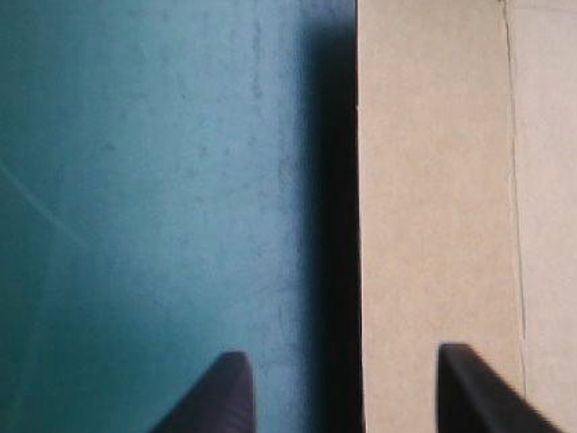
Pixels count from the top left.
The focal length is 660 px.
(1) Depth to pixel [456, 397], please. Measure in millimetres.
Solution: The depth is 101 mm.
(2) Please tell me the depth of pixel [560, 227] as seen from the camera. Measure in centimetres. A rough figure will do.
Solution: About 31 cm from the camera.
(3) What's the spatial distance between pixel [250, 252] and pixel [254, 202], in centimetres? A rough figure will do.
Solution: Approximately 2 cm.
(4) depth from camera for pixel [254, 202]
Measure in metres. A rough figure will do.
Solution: Somewhere near 0.27 m.
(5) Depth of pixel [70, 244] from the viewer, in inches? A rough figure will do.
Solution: I'd say 10 in.
